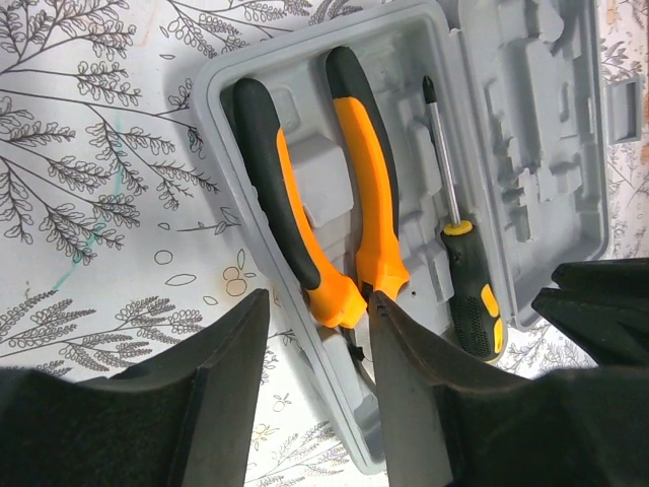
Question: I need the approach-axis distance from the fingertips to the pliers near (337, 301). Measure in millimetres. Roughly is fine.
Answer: 7 mm

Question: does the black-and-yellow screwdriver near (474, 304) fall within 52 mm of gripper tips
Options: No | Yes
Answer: No

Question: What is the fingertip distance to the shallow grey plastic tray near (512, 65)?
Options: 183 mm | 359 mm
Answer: 183 mm

